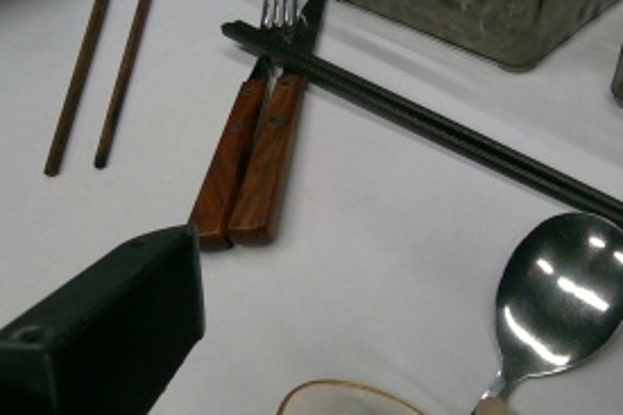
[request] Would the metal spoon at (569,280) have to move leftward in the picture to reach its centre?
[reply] yes
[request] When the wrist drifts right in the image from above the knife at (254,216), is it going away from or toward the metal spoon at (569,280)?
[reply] toward
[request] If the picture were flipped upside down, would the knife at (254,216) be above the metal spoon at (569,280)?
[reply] no
